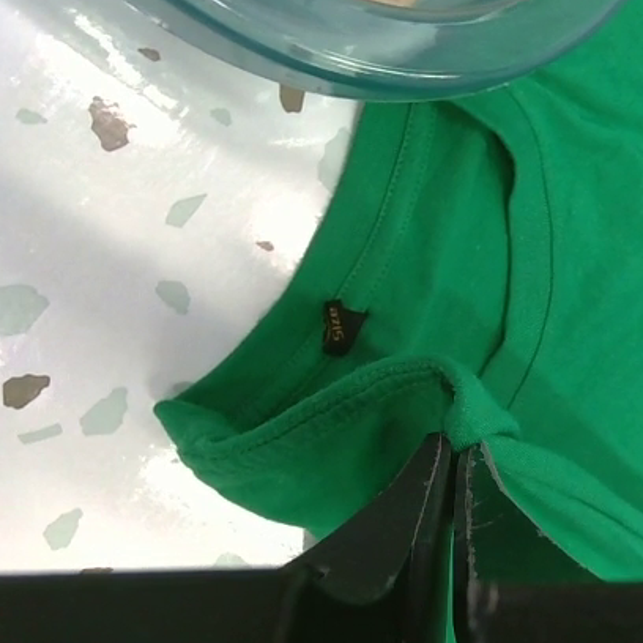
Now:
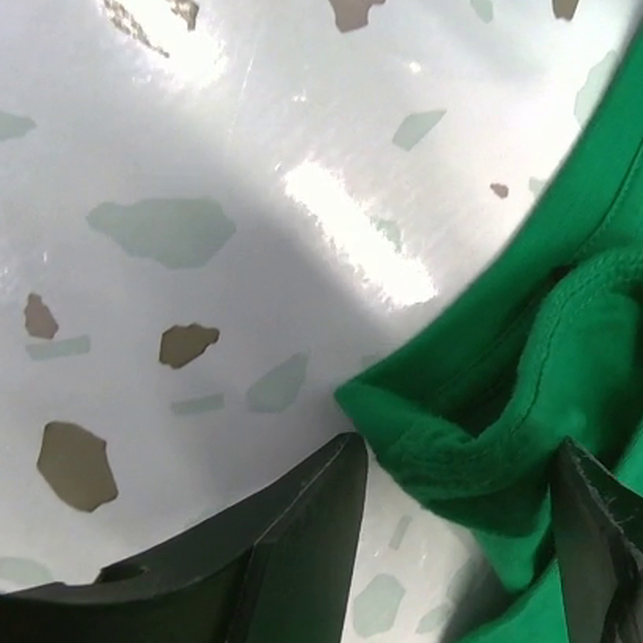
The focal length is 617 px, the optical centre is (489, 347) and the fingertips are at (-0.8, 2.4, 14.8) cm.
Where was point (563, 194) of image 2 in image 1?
[322, 241]
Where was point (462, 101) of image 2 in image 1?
[219, 185]
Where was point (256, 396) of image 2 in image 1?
[88, 422]
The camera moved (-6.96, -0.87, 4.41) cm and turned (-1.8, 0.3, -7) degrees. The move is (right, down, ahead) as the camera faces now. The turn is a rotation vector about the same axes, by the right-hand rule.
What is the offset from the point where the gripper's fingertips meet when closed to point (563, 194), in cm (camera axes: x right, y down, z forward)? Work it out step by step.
Same point in image 1: (322, 241)
Lens distortion: small
Corrected for the turn = (322, 241) rotated by (1.8, -0.3, 7) degrees = (333, 201)
Disparity in x = 333 - 563 = -230 px
Pixels from centre = 333 - 489 = -156 px
Depth = (focal length × move right - pixels from centre × move ahead) / disparity = (617 × (-6.96) - (-156) × 4.41) / (-230) = (-4294.32 - (-687.96)) / (-230) = -3606.36 / (-230) = 15.7 cm
Right of the camera = (x - centre x) × depth / focal length = (563 - 489) × 15.7 / 617 = 1.9 cm
Down from the camera = (y - centre y) × depth / focal length = (194 - 347) × 15.7 / 617 = -3.9 cm
Offset = (right, down, depth) - fingertips = (1.9, -3.9, 15.7) - (-0.8, 2.4, 14.8) = (2.7, -6.3, 0.9) cm
Would the fingertips close on that exact spot? no
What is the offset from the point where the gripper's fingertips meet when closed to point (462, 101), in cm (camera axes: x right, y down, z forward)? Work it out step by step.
Same point in image 1: (219, 185)
Lens distortion: small
Corrected for the turn = (219, 185) rotated by (1.8, -0.3, 7) degrees = (236, 131)
Disparity in x = 236 - 462 = -226 px
Pixels from centre = 236 - 489 = -253 px
Depth = (focal length × move right - pixels from centre × move ahead) / disparity = (617 × (-6.96) - (-253) × 4.41) / (-226) = (-4294.32 - (-1115.73)) / (-226) = -3178.59 / (-226) = 14.1 cm
Right of the camera = (x - centre x) × depth / focal length = (462 - 489) × 14.1 / 617 = -0.6 cm
Down from the camera = (y - centre y) × depth / focal length = (101 - 347) × 14.1 / 617 = -5.6 cm
Offset = (right, down, depth) - fingertips = (-0.6, -5.6, 14.1) - (-0.8, 2.4, 14.8) = (0.2, -8.0, -0.7) cm
Would the fingertips close on that exact spot? no
